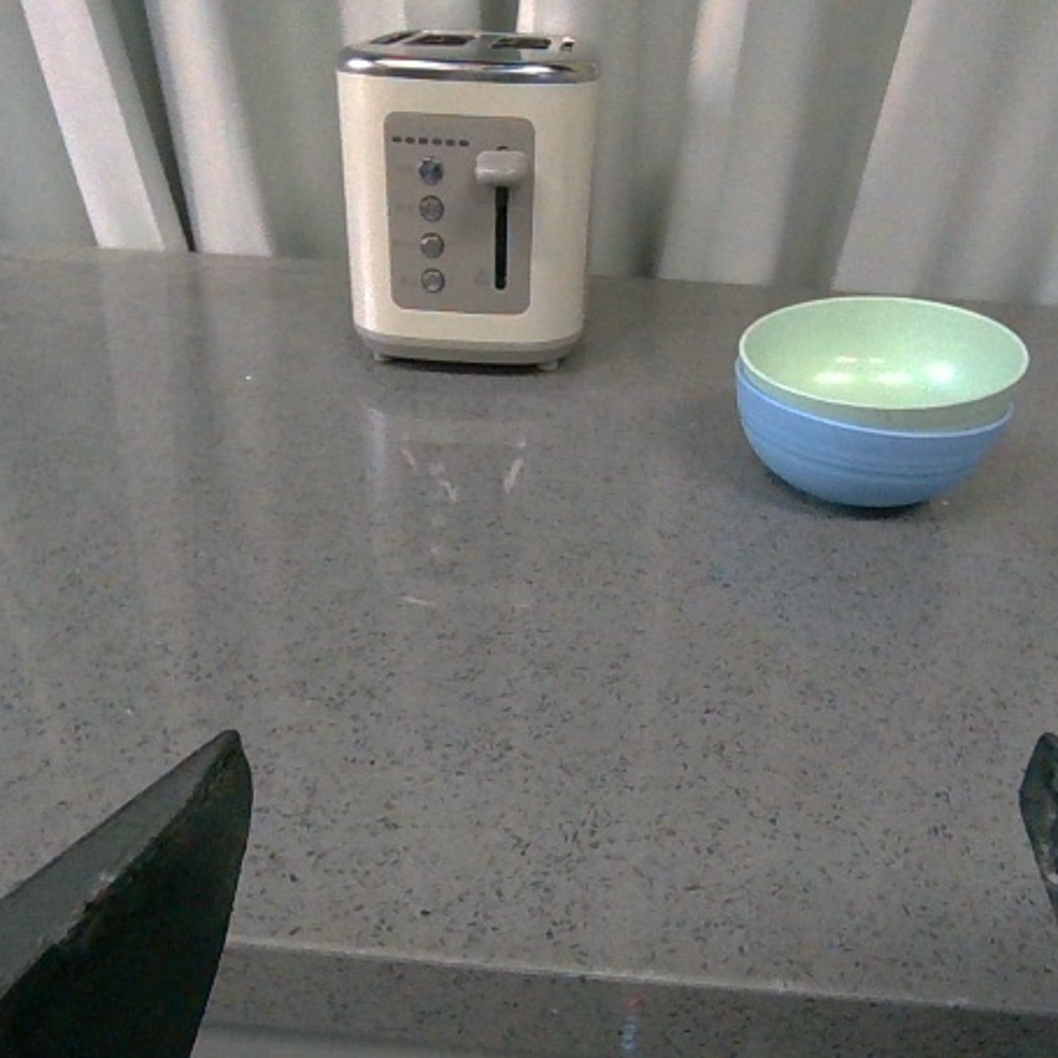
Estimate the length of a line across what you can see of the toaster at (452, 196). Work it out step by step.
True span ≈ 14.0 cm
Edge pixels: (344, 192), (586, 202)
Span in pixels = √((586 − 344)² + (202 − 192)²) = 242 px
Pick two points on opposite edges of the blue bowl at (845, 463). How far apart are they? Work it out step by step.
True span ≈ 10.7 cm
Edge pixels: (744, 432), (977, 462)
Span in pixels = √((977 − 744)² + (462 − 432)²) = 235 px
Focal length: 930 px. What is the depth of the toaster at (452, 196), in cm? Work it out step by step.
Distance = focal length × true span ÷ span in pixels = 930 × 14.0 ÷ 242 = 53.8 cm
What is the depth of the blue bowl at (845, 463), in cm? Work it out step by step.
Distance = focal length × true span ÷ span in pixels = 930 × 10.7 ÷ 235 = 42.3 cm
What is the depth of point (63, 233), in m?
0.842
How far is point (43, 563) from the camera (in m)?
0.396
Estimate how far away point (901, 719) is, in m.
0.327
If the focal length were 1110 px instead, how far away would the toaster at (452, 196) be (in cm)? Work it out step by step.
Distance = focal length × true span ÷ span in pixels = 1110 × 14.0 ÷ 242 = 64.2 cm
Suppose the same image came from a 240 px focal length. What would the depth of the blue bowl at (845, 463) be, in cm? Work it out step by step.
Distance = focal length × true span ÷ span in pixels = 240 × 10.7 ÷ 235 = 10.9 cm
